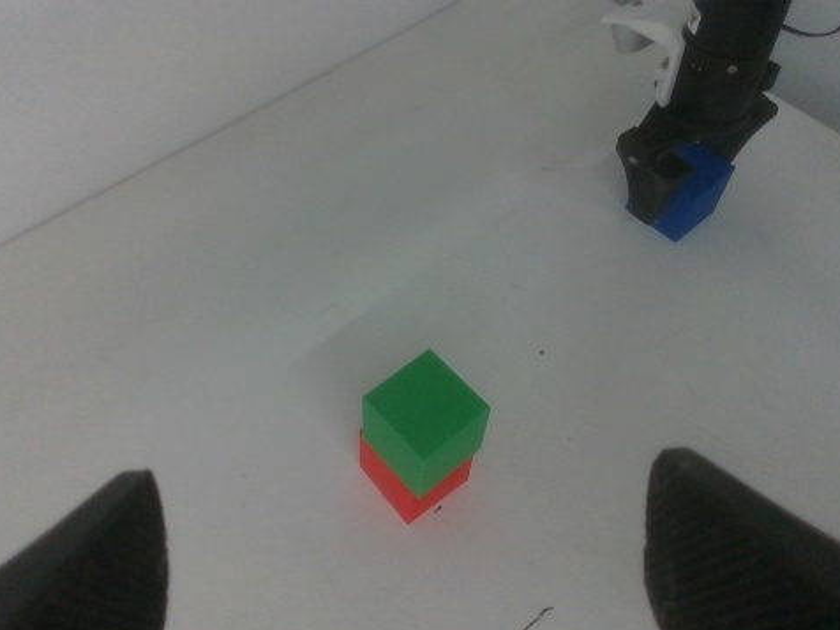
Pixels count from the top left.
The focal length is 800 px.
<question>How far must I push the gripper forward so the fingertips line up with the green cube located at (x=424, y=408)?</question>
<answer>0.277m</answer>
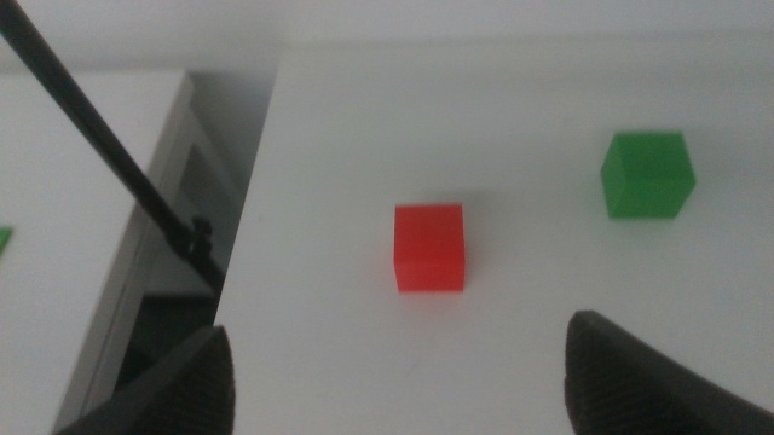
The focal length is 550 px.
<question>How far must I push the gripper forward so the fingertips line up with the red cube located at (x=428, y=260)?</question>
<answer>0.245m</answer>
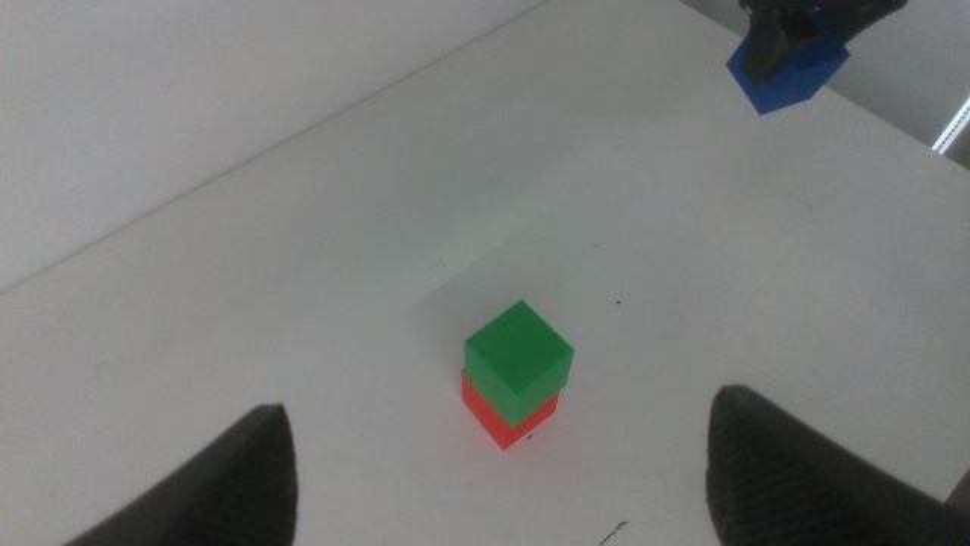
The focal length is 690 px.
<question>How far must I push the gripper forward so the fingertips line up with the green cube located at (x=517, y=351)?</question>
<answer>0.283m</answer>
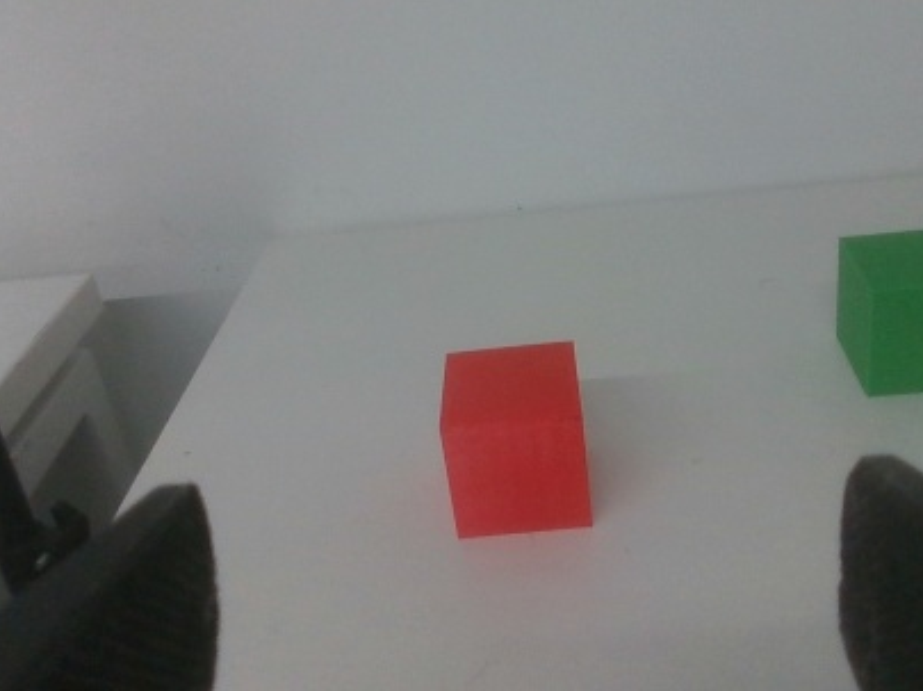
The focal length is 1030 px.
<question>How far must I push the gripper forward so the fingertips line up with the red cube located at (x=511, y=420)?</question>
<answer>0.221m</answer>
